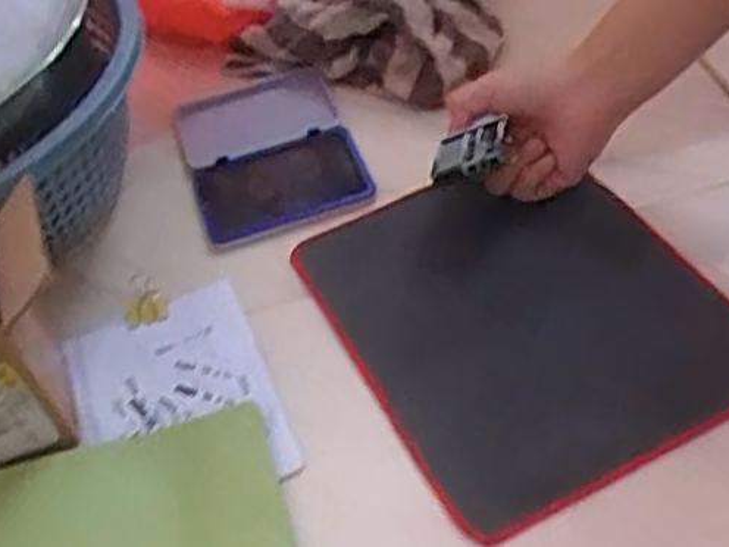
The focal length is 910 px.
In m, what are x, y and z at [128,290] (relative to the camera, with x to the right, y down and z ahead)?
(-0.156, 0.011, 0.597)

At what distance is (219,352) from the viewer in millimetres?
562

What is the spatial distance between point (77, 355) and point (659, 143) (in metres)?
0.41

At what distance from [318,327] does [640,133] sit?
0.874 feet

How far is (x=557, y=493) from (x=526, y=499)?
1.7 centimetres

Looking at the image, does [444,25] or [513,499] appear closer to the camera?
[513,499]

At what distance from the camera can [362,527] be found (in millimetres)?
471

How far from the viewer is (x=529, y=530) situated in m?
0.46

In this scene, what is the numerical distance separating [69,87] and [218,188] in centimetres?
12.4

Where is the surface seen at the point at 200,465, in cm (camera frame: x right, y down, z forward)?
(-9.1, 10.7, 50.4)

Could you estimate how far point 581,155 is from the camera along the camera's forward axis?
58.8cm

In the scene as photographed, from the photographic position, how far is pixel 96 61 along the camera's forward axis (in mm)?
651

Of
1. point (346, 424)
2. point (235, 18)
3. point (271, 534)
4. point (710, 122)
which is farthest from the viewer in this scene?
point (235, 18)

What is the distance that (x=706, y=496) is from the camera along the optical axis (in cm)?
46.4

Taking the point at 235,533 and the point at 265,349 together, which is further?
the point at 265,349

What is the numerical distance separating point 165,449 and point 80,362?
0.318 feet

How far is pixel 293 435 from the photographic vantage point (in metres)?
0.52

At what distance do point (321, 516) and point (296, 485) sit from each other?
0.03 m

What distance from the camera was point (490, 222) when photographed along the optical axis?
59.4 centimetres

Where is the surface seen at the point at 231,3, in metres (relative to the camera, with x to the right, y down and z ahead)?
(-0.111, -0.225, 0.756)

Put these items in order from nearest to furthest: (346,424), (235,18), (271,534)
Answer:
(271,534)
(346,424)
(235,18)

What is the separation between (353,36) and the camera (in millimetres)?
701
